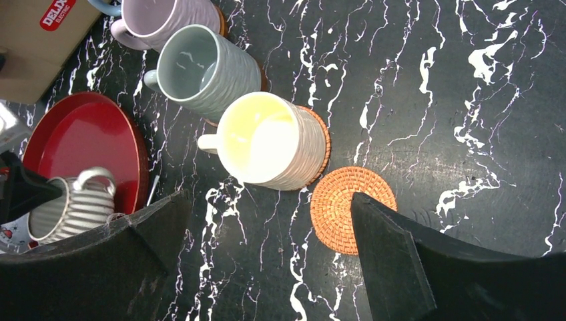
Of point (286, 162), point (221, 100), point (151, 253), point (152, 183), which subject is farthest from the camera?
point (152, 183)

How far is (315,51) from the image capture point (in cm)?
36.8

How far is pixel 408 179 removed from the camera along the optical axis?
313 mm

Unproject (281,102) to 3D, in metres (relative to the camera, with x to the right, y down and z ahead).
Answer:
(-0.002, -0.058, 0.276)

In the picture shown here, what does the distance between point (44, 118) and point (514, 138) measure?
2.349 feet

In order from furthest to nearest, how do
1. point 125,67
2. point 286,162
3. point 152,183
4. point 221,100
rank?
point 125,67 → point 152,183 → point 221,100 → point 286,162

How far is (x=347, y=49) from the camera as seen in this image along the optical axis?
0.353 meters

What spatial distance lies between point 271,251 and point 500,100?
300mm

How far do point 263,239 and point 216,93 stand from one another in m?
0.187

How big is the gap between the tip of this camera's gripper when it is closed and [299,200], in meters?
0.210

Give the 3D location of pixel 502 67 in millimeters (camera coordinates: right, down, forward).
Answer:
(223, -97, 290)

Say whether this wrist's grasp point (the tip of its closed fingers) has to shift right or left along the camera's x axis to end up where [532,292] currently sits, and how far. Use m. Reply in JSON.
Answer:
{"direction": "right", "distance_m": 0.048}

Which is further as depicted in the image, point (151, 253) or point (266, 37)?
point (266, 37)

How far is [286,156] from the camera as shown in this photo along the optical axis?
268 millimetres

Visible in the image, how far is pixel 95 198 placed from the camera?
411mm

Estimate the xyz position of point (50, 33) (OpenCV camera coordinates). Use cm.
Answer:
(-39.4, -22.0, 48.4)

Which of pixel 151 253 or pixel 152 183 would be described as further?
pixel 152 183

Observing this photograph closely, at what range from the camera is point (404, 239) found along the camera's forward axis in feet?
0.279

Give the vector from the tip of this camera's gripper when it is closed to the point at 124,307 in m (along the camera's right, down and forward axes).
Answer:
(-0.041, 0.027, -0.061)

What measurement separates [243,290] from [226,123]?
0.710 feet

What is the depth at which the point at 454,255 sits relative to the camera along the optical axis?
0.214ft

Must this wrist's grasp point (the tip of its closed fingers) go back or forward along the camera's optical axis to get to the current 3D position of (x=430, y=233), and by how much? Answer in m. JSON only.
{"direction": "back", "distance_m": 0.060}

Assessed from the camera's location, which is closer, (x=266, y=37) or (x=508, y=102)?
(x=508, y=102)

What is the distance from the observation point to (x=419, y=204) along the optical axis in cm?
30.6

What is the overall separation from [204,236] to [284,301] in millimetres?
139

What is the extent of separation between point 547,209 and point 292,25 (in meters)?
0.347

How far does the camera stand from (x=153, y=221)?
10.8 centimetres
